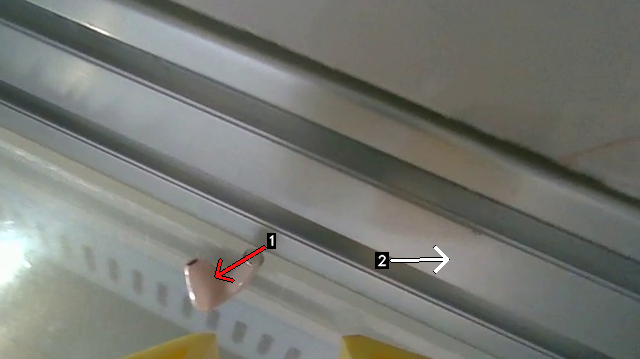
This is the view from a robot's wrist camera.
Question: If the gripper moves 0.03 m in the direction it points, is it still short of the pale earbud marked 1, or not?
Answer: yes

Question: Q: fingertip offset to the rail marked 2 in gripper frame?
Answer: right: 0.04 m, then up: 0.01 m, then forward: 0.02 m

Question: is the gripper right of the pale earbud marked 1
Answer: yes

